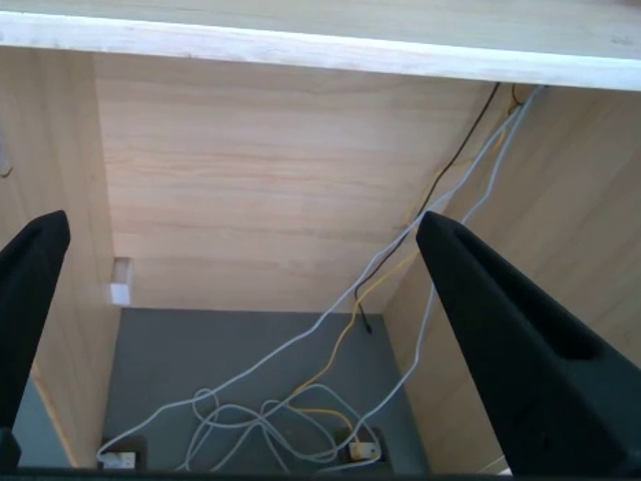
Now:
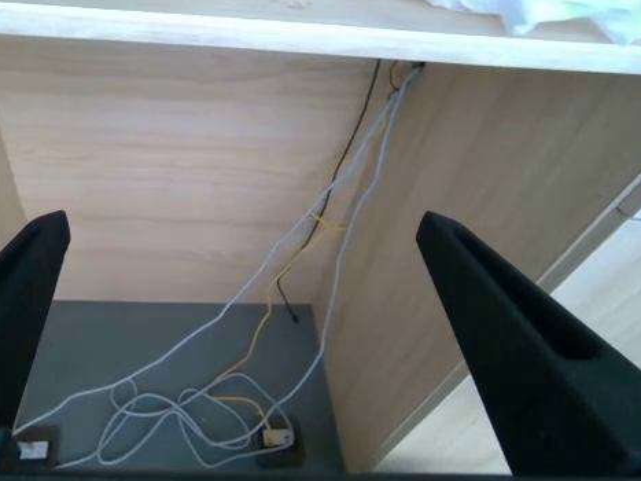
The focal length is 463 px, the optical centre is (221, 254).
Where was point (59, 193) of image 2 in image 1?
[151, 201]
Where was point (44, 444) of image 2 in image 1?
[131, 455]
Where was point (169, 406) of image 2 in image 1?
[253, 417]
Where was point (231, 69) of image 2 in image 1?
[349, 81]
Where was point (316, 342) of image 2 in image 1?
[393, 354]
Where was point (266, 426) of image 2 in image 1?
[355, 440]
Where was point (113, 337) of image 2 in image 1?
[188, 347]
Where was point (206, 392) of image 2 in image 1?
[288, 403]
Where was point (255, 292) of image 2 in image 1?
[328, 301]
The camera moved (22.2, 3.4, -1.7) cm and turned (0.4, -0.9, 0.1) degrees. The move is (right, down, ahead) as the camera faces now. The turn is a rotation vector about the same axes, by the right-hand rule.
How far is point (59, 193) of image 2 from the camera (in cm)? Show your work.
In image 1: (151, 201)
Lens distortion: small
With the camera's turn undone = (151, 201) rotated by (-0.4, 0.9, -0.1) degrees = (158, 205)
Disparity in x = 158 - 59 = 99 px
Pixels from centre = 158 - 221 = -63 px
Depth = (focal length · move right - pixels from centre · move ahead) / disparity = (463 · 22.2 - (-63) · (-1.7)) / 99 = (10278.6 - 107.1) / 99 = 10171.5 / 99 = 102.7 cm
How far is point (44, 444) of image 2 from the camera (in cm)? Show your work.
In image 1: (131, 455)
Lens distortion: small
With the camera's turn undone = (131, 455) rotated by (-0.4, 0.9, -0.1) degrees = (139, 458)
Disparity in x = 139 - 44 = 95 px
Pixels from centre = 139 - 221 = -82 px
Depth = (focal length · move right - pixels from centre · move ahead) / disparity = (463 · 22.2 - (-82) · (-1.7)) / 95 = (10278.6 - 139.4) / 95 = 10139.2 / 95 = 106.7 cm
